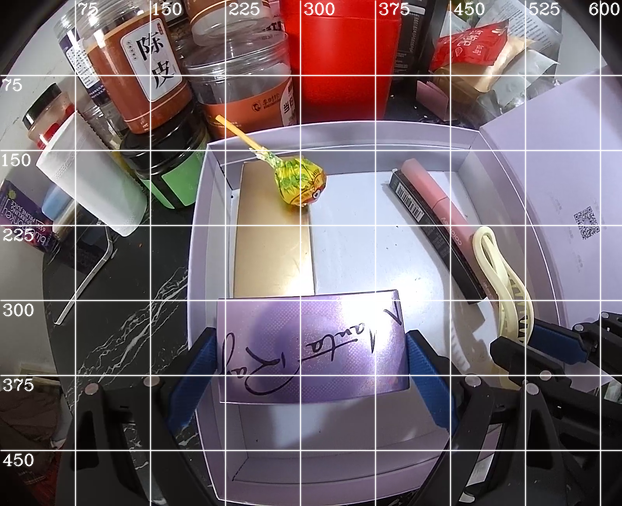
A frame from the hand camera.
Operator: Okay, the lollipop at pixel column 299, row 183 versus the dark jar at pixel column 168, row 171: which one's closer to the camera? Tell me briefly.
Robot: The nearer one is the lollipop.
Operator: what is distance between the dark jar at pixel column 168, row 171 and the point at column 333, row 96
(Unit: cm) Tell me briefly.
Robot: I get 14.7 centimeters.
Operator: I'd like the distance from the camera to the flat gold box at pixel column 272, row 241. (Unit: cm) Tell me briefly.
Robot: Estimated at 12.9 centimeters.
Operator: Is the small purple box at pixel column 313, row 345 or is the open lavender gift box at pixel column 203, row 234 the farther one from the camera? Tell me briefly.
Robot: The open lavender gift box is further away.
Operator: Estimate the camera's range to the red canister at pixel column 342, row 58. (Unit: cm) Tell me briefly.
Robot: Roughly 13.1 centimeters.
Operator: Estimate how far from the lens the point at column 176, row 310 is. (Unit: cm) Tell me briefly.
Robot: I'd estimate 16.1 centimeters.
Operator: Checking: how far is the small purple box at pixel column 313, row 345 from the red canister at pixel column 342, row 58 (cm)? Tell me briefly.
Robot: ~19.4 centimeters
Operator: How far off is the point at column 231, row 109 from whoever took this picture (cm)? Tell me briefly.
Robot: Close to 14.1 centimeters.
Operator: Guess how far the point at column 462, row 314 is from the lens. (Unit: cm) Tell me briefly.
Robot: Approximately 14.6 centimeters.
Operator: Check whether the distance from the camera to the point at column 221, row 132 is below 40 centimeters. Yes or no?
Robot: yes
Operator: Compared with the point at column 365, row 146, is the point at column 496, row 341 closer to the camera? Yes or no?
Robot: yes
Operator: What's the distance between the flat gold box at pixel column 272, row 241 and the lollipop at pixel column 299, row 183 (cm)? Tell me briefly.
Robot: Roughly 3.5 centimeters.
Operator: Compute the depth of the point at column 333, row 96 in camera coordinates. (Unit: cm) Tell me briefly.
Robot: 16.6 centimeters.
